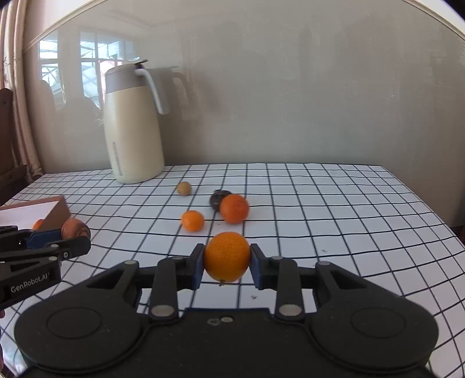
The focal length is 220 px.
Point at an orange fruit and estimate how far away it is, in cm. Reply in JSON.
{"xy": [226, 257], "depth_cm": 12.5}
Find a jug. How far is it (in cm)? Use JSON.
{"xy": [133, 138], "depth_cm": 43.3}
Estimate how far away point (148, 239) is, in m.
0.302
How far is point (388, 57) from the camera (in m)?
0.373
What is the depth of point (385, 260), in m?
0.223
